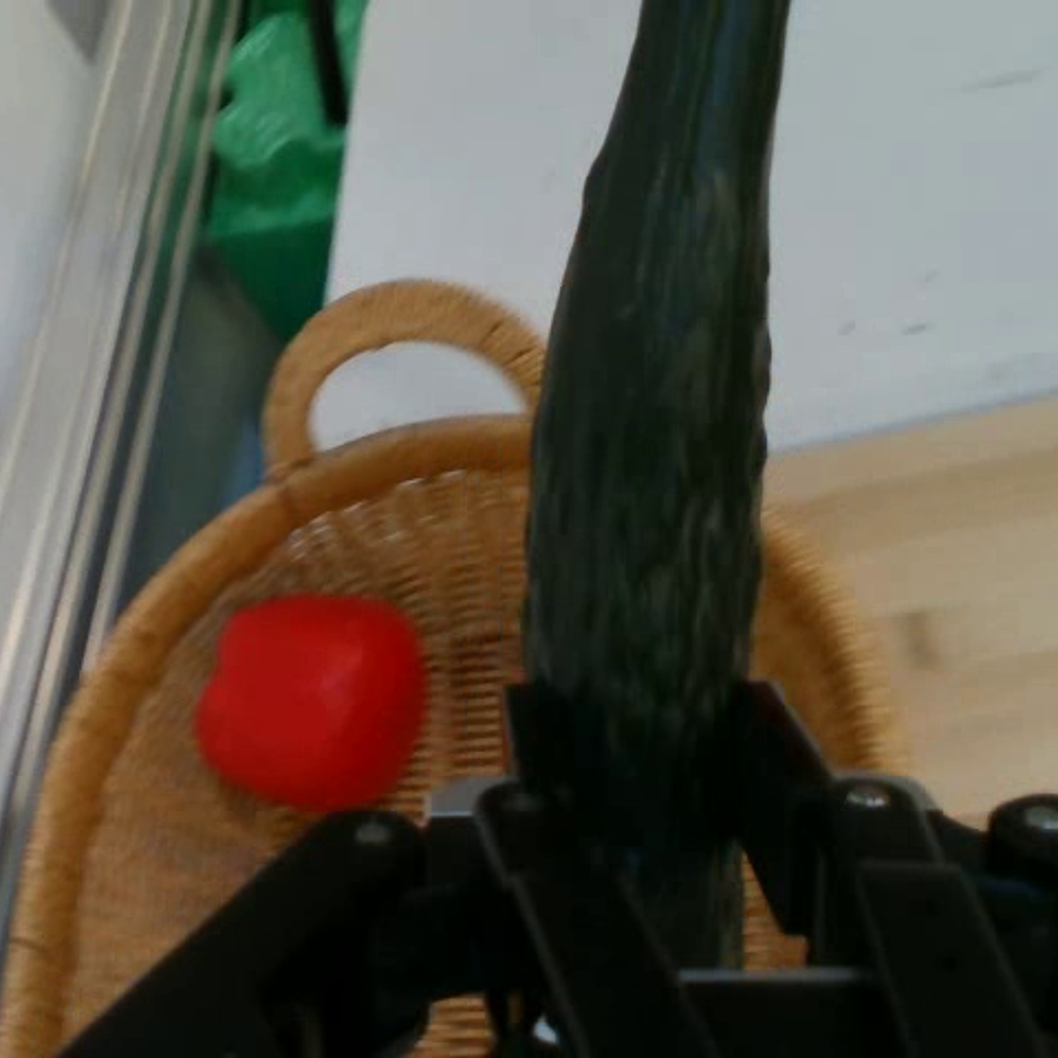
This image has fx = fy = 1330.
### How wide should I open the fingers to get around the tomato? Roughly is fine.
A grasp on the tomato requires a jaw opening of about 3 inches.

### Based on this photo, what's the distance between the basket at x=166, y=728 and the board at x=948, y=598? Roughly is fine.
Measured point to point, the basket and the board are 10 inches apart.

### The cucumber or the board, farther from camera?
Of the cucumber and the board, the one farther from the camera is the board.

